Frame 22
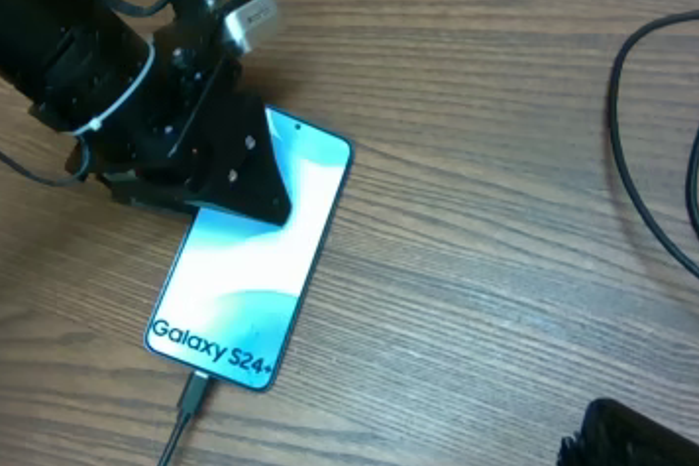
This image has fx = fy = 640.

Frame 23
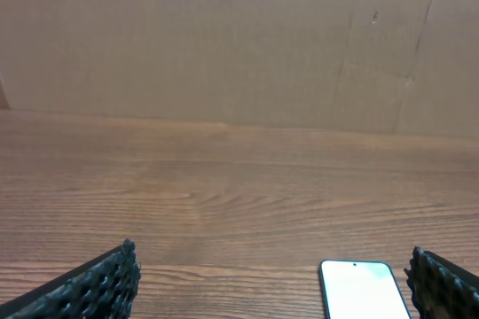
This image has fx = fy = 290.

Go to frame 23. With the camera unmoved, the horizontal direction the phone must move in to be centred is left.
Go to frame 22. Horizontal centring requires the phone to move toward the right.
